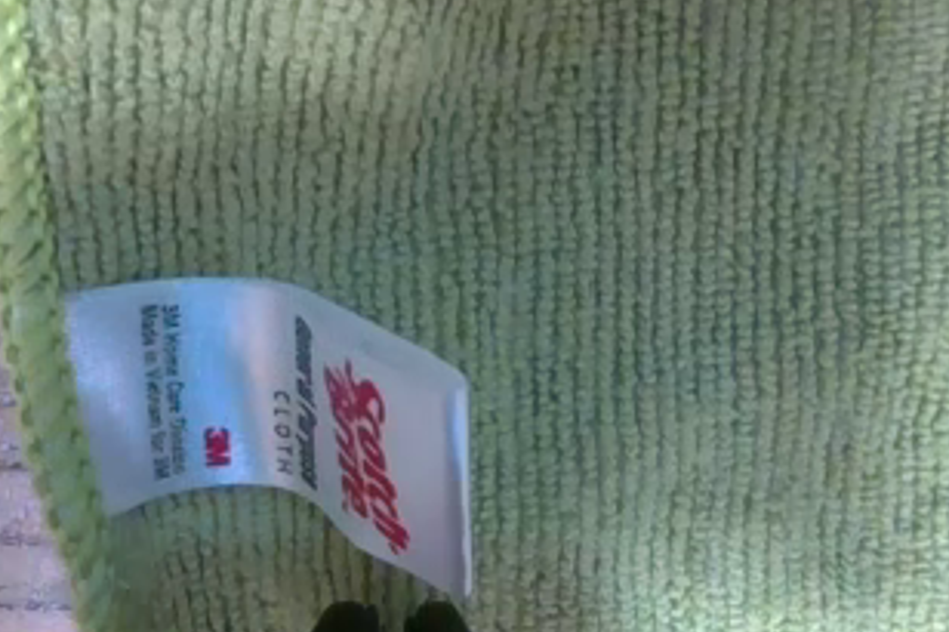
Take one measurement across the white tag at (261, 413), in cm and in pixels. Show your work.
True size ~ 3.7 cm
Opposite edges: (72, 368), (467, 463)
Size in the image = sqrt((467 - 72)**2 + (463 - 368)**2) = 406 px
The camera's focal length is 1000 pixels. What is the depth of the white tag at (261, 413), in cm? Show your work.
Depth = focal length * true size / size in the image = 1000 * 3.7 / 406 = 9.1 cm
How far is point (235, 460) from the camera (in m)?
0.10
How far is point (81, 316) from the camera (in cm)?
9.1
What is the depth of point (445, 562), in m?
0.09
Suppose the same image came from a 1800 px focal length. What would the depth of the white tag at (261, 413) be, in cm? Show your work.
Depth = focal length * true size / size in the image = 1800 * 3.7 / 406 = 16.4 cm
